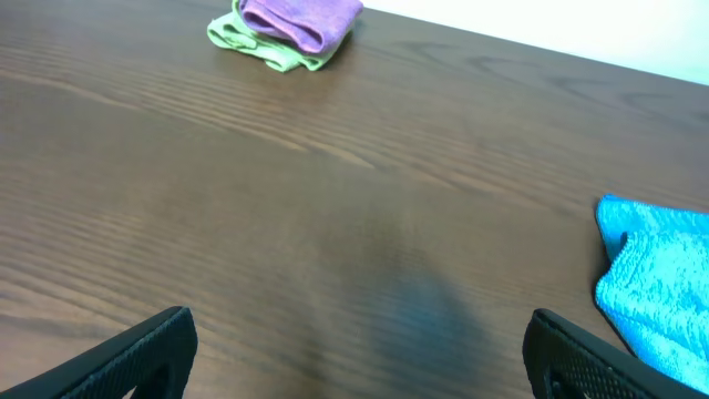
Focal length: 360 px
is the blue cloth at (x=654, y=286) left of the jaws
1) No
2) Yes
1) No
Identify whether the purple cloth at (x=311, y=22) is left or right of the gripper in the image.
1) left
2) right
1) left
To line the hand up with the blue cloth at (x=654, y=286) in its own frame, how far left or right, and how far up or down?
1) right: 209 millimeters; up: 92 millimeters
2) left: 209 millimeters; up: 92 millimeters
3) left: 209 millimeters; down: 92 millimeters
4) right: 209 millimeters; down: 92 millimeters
4) right: 209 millimeters; down: 92 millimeters
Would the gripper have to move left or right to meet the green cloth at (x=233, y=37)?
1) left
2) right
1) left
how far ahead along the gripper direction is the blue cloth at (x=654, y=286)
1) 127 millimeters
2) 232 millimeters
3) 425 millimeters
1) 127 millimeters
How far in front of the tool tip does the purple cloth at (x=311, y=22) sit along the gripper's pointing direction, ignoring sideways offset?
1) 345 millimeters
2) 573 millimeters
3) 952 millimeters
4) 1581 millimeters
1) 345 millimeters
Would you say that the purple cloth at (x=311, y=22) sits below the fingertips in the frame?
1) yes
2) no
2) no
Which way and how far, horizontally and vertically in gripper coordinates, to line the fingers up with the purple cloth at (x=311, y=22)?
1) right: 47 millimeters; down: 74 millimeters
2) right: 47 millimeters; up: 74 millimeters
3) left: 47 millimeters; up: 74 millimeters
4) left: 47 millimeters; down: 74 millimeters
3) left: 47 millimeters; up: 74 millimeters
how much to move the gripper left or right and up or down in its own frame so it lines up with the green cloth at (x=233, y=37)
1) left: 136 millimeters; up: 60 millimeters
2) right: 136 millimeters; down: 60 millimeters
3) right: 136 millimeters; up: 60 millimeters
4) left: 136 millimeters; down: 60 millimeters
1) left: 136 millimeters; up: 60 millimeters
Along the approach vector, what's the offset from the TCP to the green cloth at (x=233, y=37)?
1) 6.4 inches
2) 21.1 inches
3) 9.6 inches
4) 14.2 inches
4) 14.2 inches
